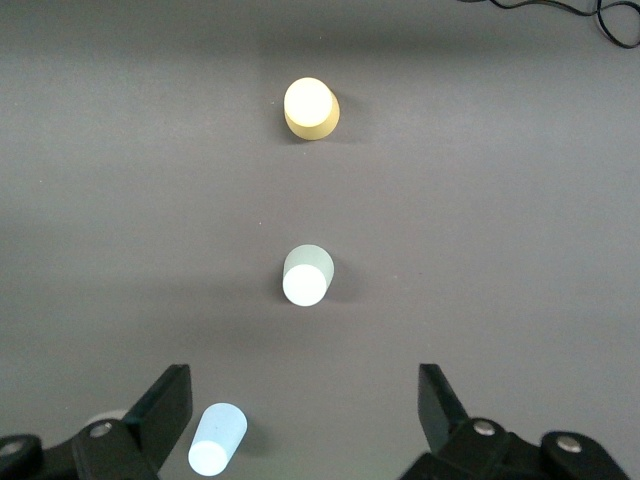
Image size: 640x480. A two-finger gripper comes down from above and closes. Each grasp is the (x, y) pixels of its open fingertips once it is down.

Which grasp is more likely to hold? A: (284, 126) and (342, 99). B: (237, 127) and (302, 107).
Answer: A

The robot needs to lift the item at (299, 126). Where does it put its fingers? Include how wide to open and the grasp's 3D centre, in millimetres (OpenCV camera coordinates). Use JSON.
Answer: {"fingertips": [[283, 122], [340, 96]], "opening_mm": 79, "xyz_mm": [-14, -166, 486]}

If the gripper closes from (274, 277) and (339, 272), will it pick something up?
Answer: Yes

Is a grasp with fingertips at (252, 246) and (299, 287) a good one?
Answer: No

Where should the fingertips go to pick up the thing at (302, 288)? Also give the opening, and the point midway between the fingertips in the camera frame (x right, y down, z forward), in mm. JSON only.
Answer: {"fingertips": [[280, 267], [335, 281]], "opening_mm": 77, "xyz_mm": [-20, 44, 524]}

